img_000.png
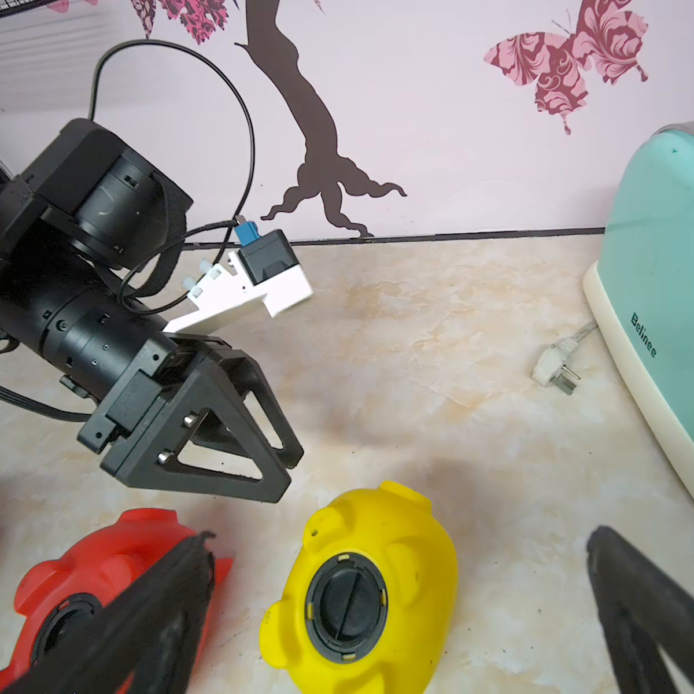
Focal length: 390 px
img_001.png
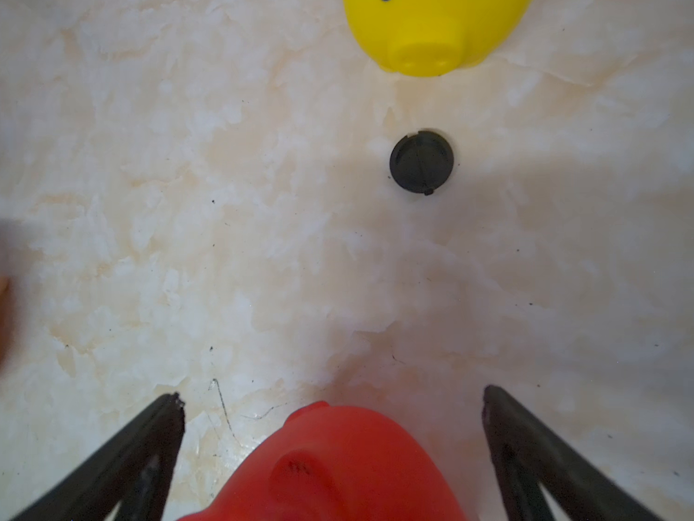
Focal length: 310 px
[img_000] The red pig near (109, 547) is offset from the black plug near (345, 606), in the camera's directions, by 0.157 m to the left, 0.009 m up and 0.040 m forward.
